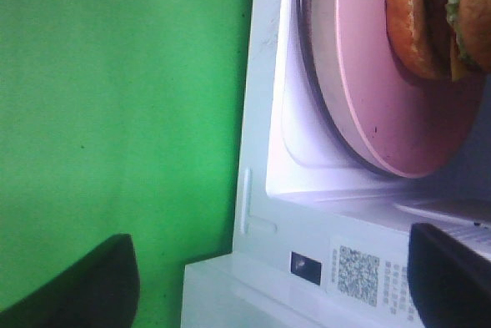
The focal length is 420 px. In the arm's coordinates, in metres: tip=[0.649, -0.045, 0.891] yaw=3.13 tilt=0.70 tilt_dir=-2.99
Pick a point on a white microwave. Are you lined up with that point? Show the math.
White microwave: at (312, 204)
Where the gripper would land, going straight down: (92, 153)
Error right in the image ~ 0.091 m
Error up in the image ~ -0.028 m
Image right, in the arm's axes = (cos(yaw), sin(yaw)) = (cos(3.13), sin(3.13)) = (-1.000, 0.012)
Image up, in the arm's axes = (-sin(yaw), cos(yaw)) = (-0.012, -1.000)
Move = error right * image right + error up * image up = 0.091 * (-1.000, 0.012) + (-0.028) * (-0.012, -1.000) = (-0.091, 0.029) m
Goal = tip + move = (0.649, -0.045) + (-0.091, 0.029) = (0.558, -0.016) m
Length of the move = sqrt((-0.091)**2 + 0.029**2) = 0.096 m
Lined up (within 0.02 m)? 0.096 >= 0.02, so no
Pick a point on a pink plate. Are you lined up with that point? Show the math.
Pink plate: at (406, 123)
Where the gripper would land, going straight down: (92, 153)
Error right in the image ~ 0.212 m
Error up in the image ~ 0.000 m
Image right, in the arm's axes = (cos(yaw), sin(yaw)) = (cos(3.13), sin(3.13)) = (-1.000, 0.012)
Image up, in the arm's axes = (-sin(yaw), cos(yaw)) = (-0.012, -1.000)
Move = error right * image right + error up * image up = 0.212 * (-1.000, 0.012) + 0.000 * (-0.012, -1.000) = (-0.212, 0.003) m
Goal = tip + move = (0.649, -0.045) + (-0.212, 0.003) = (0.437, -0.042) m
Length of the move = sqrt((-0.212)**2 + 0.003**2) = 0.212 m
Lined up (within 0.02 m)? 0.212 >= 0.02, so no
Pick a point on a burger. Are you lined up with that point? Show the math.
Burger: at (460, 18)
Where the gripper would land, going straight down: (92, 153)
Error right in the image ~ 0.180 m
Error up in the image ~ 0.073 m
Image right, in the arm's axes = (cos(yaw), sin(yaw)) = (cos(3.13), sin(3.13)) = (-1.000, 0.012)
Image up, in the arm's axes = (-sin(yaw), cos(yaw)) = (-0.012, -1.000)
Move = error right * image right + error up * image up = 0.180 * (-1.000, 0.012) + 0.073 * (-0.012, -1.000) = (-0.181, -0.071) m
Goal = tip + move = (0.649, -0.045) + (-0.181, -0.071) = (0.468, -0.116) m
Length of the move = sqrt((-0.181)**2 + (-0.071)**2) = 0.194 m
Lined up (within 0.02 m)? 0.194 >= 0.02, so no
